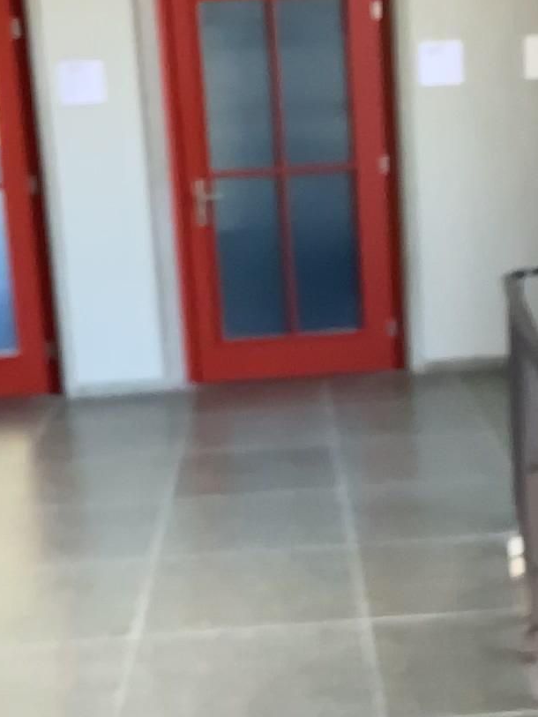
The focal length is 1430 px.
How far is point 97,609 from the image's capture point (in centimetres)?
443

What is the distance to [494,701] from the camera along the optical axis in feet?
11.9

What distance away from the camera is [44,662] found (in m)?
4.07

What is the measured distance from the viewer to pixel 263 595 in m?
4.43

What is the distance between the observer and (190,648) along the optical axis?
4.08 meters
